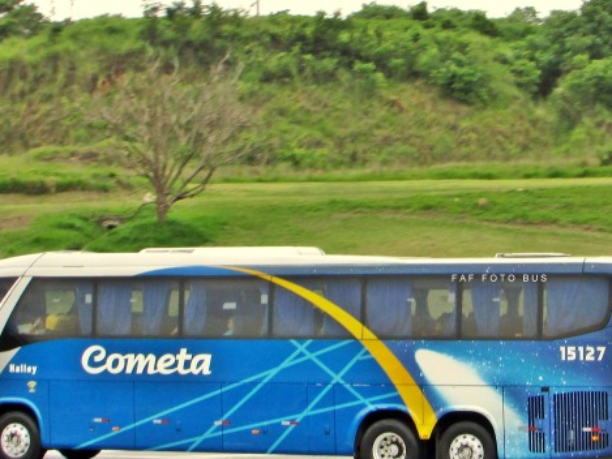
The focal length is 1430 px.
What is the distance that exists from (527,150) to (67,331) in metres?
52.3

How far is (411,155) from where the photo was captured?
68.1m

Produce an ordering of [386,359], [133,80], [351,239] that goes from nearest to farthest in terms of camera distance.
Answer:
[386,359]
[351,239]
[133,80]

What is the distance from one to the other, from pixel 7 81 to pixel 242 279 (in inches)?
2365

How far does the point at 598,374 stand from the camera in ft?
58.1

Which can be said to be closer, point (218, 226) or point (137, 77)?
point (218, 226)

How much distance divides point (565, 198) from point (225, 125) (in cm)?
1156

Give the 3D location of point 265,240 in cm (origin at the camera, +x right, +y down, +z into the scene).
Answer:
(-128, 35, 4546)

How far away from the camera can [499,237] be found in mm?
43988

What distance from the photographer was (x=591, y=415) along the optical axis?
698 inches

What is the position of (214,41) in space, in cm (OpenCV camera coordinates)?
(-502, -1037, 7875)

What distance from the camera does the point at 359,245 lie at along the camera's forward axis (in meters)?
44.2

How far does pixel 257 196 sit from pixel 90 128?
20.6m

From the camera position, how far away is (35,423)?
67.1 ft

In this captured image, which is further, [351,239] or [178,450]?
[351,239]

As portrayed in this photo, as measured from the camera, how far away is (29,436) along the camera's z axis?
66.9 feet

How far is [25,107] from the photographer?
74.4 m

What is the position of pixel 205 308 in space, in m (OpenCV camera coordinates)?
(-1.37, 1.08, 19.51)

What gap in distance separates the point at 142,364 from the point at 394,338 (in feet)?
11.8

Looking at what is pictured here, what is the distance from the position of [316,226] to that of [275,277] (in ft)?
90.4

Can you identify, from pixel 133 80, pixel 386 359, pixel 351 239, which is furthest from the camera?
pixel 133 80

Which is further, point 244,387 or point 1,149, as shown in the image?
point 1,149

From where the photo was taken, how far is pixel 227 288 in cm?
1943
